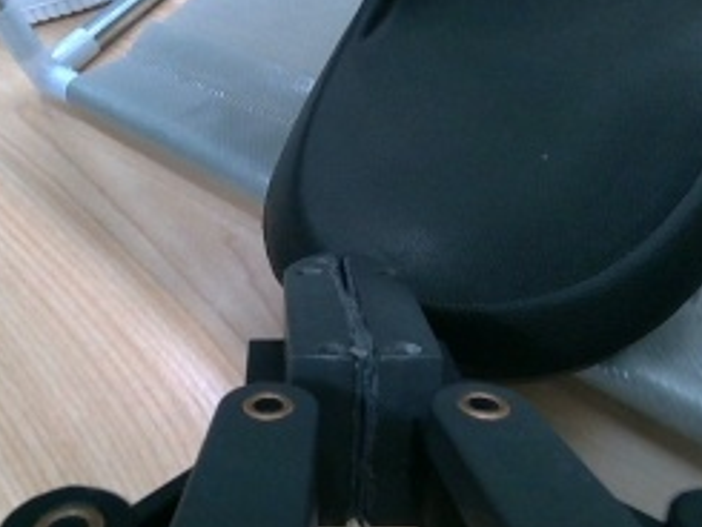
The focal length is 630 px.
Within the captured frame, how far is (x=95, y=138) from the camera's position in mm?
205

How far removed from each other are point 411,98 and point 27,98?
166 mm

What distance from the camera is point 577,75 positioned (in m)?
0.130

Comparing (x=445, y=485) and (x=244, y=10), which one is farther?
(x=244, y=10)

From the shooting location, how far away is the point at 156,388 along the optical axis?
0.483ft

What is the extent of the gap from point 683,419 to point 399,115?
7.9cm

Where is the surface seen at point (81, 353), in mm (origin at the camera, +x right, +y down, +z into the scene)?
(-71, 24, 156)

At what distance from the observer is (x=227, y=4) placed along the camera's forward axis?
227 millimetres

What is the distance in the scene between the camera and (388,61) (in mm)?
142

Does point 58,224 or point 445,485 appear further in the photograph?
point 58,224

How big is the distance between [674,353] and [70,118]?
0.647 feet

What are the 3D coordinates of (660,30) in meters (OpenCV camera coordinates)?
(0.061, -0.047, 0.131)

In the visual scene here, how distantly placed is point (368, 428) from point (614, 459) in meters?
0.068

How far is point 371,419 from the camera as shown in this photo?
0.077 metres

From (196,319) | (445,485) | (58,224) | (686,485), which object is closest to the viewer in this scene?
(445,485)

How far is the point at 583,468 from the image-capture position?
0.207 ft

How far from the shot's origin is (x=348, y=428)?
7.8cm

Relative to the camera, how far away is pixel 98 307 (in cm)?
16.4

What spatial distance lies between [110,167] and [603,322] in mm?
155

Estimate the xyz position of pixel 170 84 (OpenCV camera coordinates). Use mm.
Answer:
(-60, -59, 200)

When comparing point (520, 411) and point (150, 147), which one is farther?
point (150, 147)

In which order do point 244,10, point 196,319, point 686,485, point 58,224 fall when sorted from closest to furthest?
point 686,485 < point 196,319 < point 58,224 < point 244,10

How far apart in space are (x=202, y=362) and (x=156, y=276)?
0.106 feet
